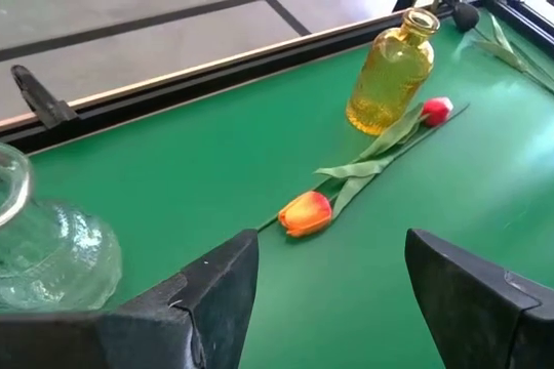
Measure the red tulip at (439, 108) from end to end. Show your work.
Actual size ≈ 3.2 cm
Endpoints: (426, 115), (450, 103)
Apparent size = sqrt((450 - 426)^2 + (115 - 103)^2) = 27 px
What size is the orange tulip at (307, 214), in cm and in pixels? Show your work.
Actual size ≈ 4.7 cm
Endpoints: (284, 229), (329, 200)
Apparent size = sqrt((329 - 284)^2 + (229 - 200)^2) = 54 px
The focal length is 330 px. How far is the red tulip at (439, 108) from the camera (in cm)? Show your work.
Distance from the camera = focal length * actual size / apparent size = 330 * 3.2 / 27 = 39.1 cm
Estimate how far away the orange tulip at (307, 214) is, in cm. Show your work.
Distance from the camera = focal length * actual size / apparent size = 330 * 4.7 / 54 = 28.7 cm
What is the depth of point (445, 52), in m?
0.51
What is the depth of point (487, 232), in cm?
34.6
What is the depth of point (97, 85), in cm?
137.2
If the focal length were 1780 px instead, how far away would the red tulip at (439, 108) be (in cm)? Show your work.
Distance from the camera = focal length * actual size / apparent size = 1780 * 3.2 / 27 = 211.0 cm
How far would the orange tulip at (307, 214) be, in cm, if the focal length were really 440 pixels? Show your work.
Distance from the camera = focal length * actual size / apparent size = 440 * 4.7 / 54 = 38.3 cm
